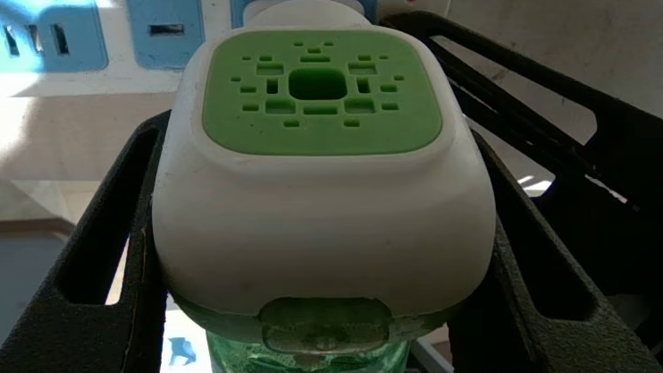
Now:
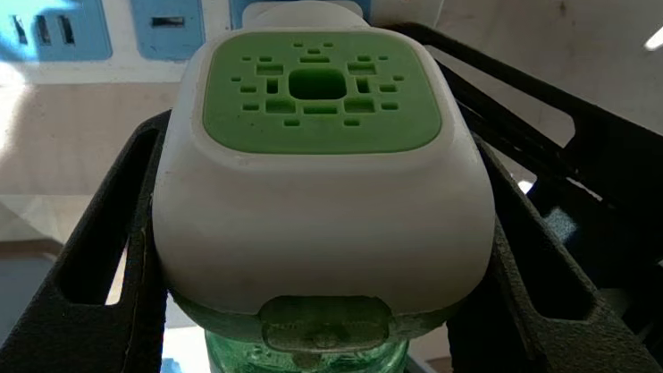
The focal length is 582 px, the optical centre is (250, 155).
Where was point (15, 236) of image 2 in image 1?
[26, 215]
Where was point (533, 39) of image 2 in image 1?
[568, 32]
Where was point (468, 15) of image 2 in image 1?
[496, 5]
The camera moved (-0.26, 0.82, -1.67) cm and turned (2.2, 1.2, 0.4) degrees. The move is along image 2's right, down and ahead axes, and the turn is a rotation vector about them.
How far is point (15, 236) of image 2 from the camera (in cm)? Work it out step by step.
Same point in image 1: (26, 215)
Lens distortion: small
With the camera's turn undone = (26, 215) rotated by (-2.2, -1.2, -0.4) degrees = (11, 240)
Parallax in x = 11 − 15 = -4 px, too small to triangulate
Estimated depth ≈ 127.0 cm
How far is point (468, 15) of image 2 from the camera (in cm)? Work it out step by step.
Same point in image 1: (496, 5)
Lens distortion: small
With the camera's turn undone = (496, 5) rotated by (-2.2, -1.2, -0.4) degrees = (479, 28)
Parallax in y = 28 − 15 = 13 px
Pixels from centre = 28 − 155 = -127 px
Depth = (focal length × move down − pixels from centre × move ahead) / parallax = (582 × 0.82 − (-127) × (-1.67)) / 13 = (477.24 − 212.09) / 13 = 265.15 / 13 = 20.4 cm
